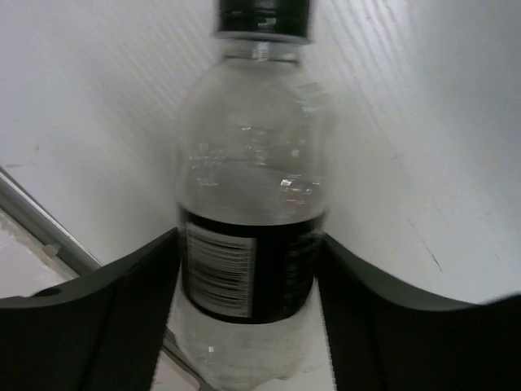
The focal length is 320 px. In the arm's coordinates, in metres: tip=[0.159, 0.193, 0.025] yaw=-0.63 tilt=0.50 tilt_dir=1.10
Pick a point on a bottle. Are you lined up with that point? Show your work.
Bottle: at (254, 120)
Spot straight below the gripper: (247, 235)
Gap right in the picture ~ 0.005 m
Gap up in the picture ~ 0.056 m
Picture right, in the arm's axes = (cos(yaw), sin(yaw)) = (cos(-0.63), sin(-0.63)) = (0.808, -0.589)
Picture up, in the arm's axes = (-sin(yaw), cos(yaw)) = (0.589, 0.808)
Move = gap right * picture right + gap up * picture up = 0.005 * (0.808, -0.589) + 0.056 * (0.589, 0.808) = (0.037, 0.042) m
New position = tip + move = (0.159, 0.193) + (0.037, 0.042) = (0.196, 0.235) m
Length of the move = sqrt(0.037**2 + 0.042**2) = 0.056 m
Lined up (within 0.02 m)? 0.056 >= 0.02, so no
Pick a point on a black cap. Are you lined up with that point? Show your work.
Black cap: at (266, 16)
Spot straight below the gripper: (247, 235)
Gap right in the picture ~ 0.009 m
Gap up in the picture ~ 0.088 m
Picture right, in the arm's axes = (cos(yaw), sin(yaw)) = (cos(-0.63), sin(-0.63)) = (0.808, -0.589)
Picture up, in the arm's axes = (-sin(yaw), cos(yaw)) = (0.589, 0.808)
Move = gap right * picture right + gap up * picture up = 0.009 * (0.808, -0.589) + 0.088 * (0.589, 0.808) = (0.059, 0.066) m
New position = tip + move = (0.159, 0.193) + (0.059, 0.066) = (0.218, 0.259) m
Length of the move = sqrt(0.059**2 + 0.066**2) = 0.089 m
Lined up (within 0.02 m)? 0.089 >= 0.02, so no
